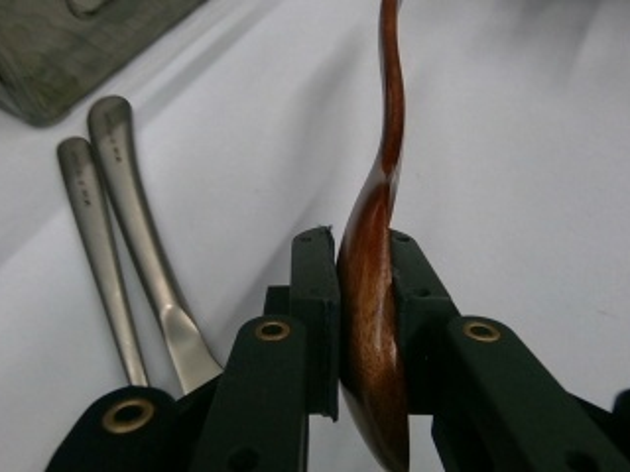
Checking: how far is the spot at 432,402 from my camera right now?
(a) 37mm
(b) 19mm
(c) 9mm
(d) 75mm
Answer: (d) 75mm
Compute the depth of the spot at 481,366 in camera coordinates.
(a) 23mm
(b) 37mm
(c) 62mm
Answer: (c) 62mm
From the camera, how far is the spot at 158,109?
(a) 191mm
(b) 101mm
(c) 29mm
(d) 54mm
Answer: (a) 191mm
Find how much deeper the spot at 483,56 is than the spot at 304,353 in this image.
(a) 337mm
(b) 167mm
Answer: (b) 167mm
